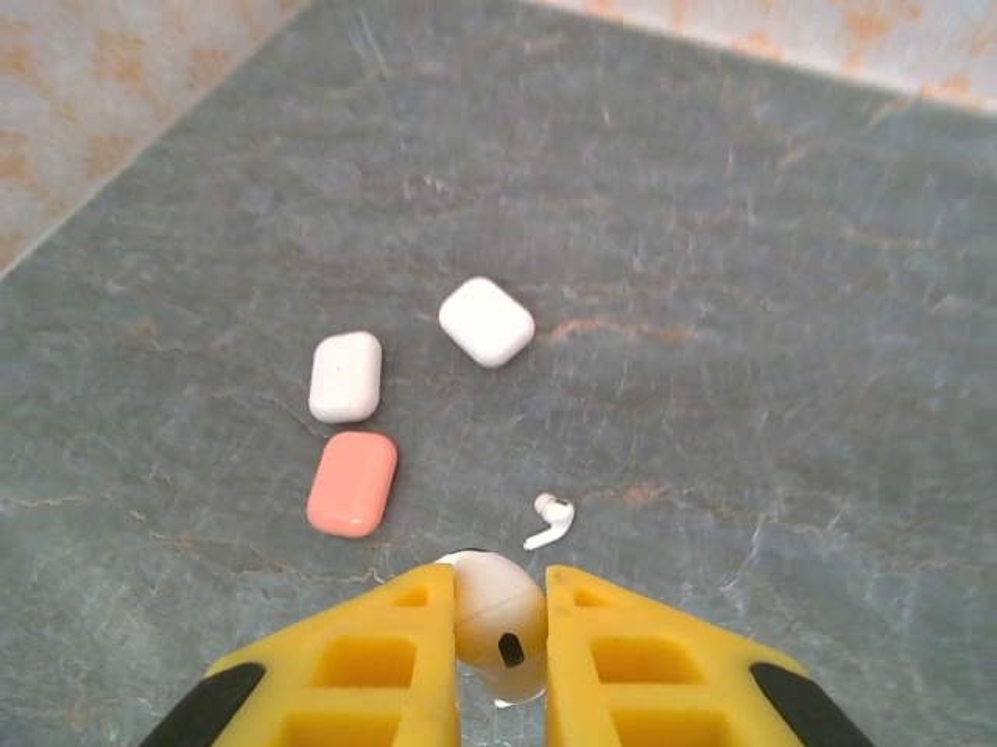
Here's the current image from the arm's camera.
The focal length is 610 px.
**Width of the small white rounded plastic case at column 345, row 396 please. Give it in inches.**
1.7 inches

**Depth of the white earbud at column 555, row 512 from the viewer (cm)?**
31.6 centimeters

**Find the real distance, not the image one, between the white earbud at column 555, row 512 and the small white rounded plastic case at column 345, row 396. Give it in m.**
0.145 meters

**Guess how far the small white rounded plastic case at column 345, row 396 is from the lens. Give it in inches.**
14.5 inches

